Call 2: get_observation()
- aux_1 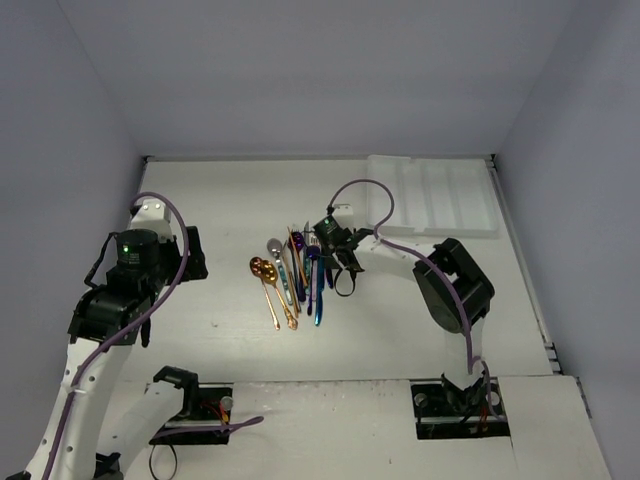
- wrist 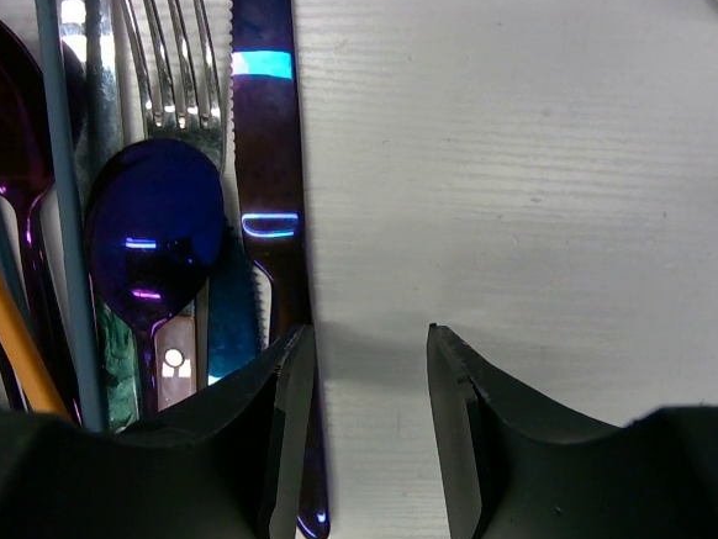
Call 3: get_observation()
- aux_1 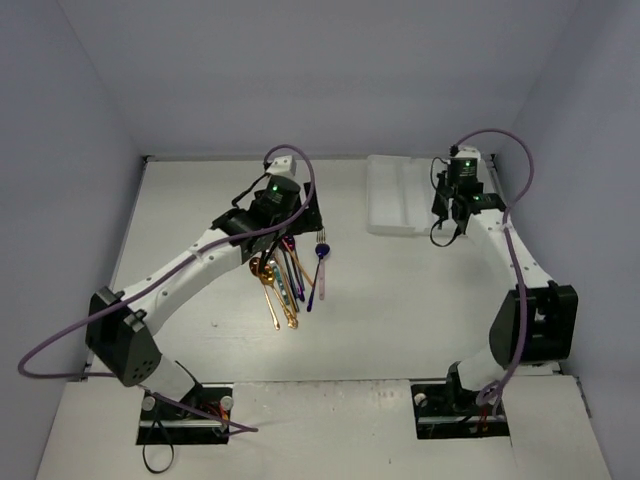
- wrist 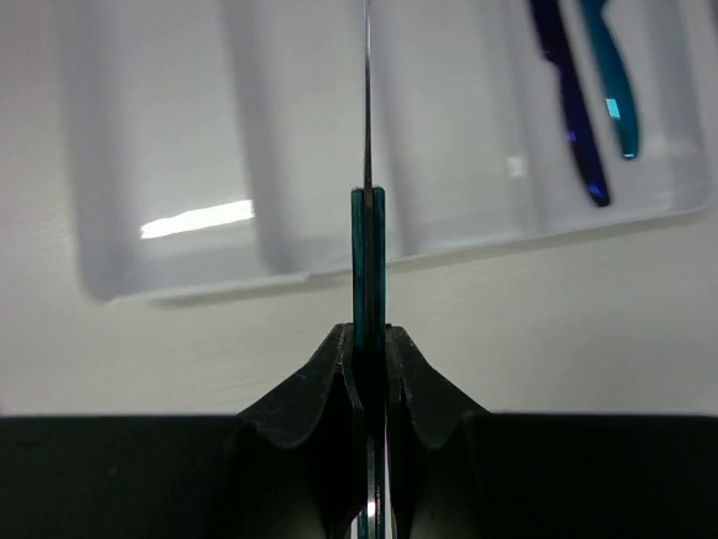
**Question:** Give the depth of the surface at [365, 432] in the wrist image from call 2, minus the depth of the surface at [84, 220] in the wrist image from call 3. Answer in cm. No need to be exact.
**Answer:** -16 centimetres

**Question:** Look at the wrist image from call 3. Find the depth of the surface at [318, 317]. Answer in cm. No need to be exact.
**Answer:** 31 centimetres

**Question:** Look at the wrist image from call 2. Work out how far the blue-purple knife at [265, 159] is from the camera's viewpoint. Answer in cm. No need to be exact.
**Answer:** 14 centimetres

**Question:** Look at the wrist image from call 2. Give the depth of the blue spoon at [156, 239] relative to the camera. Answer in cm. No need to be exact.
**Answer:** 14 centimetres

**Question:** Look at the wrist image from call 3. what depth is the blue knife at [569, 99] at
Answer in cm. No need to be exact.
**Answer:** 30 centimetres

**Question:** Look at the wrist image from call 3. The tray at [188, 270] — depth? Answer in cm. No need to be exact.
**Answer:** 32 centimetres

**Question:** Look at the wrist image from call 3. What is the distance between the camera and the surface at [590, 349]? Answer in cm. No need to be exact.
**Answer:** 30 centimetres

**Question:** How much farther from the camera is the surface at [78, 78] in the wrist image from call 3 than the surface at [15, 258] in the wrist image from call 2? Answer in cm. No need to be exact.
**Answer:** 17 centimetres

